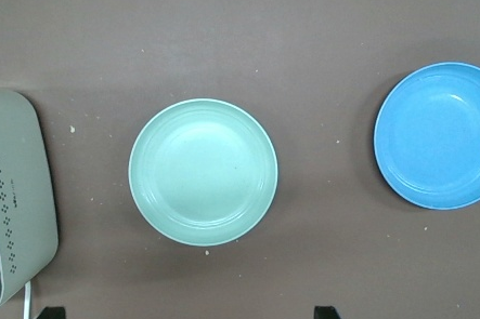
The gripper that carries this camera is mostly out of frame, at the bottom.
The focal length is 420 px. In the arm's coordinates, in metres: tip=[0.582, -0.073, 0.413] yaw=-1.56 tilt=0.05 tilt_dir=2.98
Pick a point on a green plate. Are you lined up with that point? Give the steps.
Green plate: pixel (204, 160)
Spot straight below the gripper: (212, 162)
Gap right in the picture ~ -0.012 m
Gap up in the picture ~ 0.003 m
Picture right, in the arm's axes = (cos(yaw), sin(yaw)) = (cos(-1.56), sin(-1.56)) = (0.011, -1.000)
Picture up, in the arm's axes = (-sin(yaw), cos(yaw)) = (1.000, 0.011)
Move = gap right * picture right + gap up * picture up = -0.012 * (0.011, -1.000) + 0.003 * (1.000, 0.011) = (0.003, 0.012) m
Goal = tip + move = (0.582, -0.073) + (0.003, 0.012) = (0.585, -0.061) m
Distance to move = sqrt(0.003**2 + 0.012**2) = 0.012 m
Lined up (within 0.02 m)? 0.012 < 0.02, so yes
